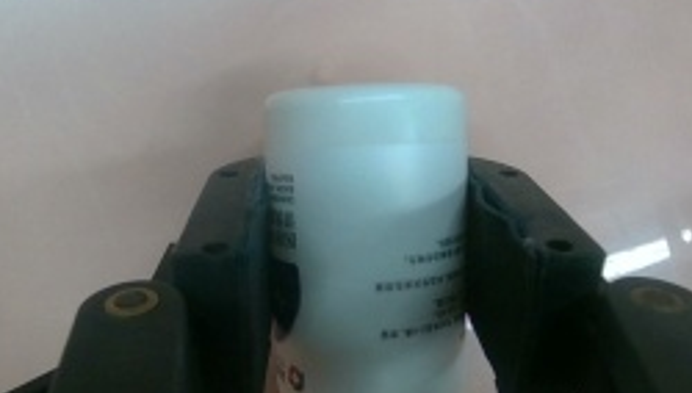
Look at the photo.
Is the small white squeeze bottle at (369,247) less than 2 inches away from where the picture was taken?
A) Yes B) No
B
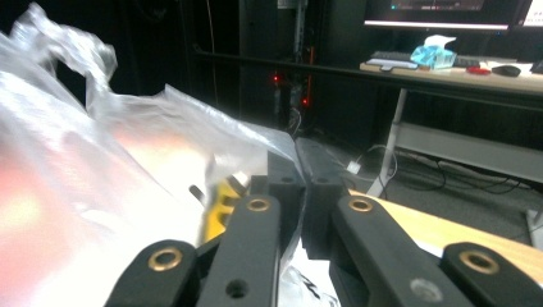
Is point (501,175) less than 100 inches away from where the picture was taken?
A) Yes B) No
A
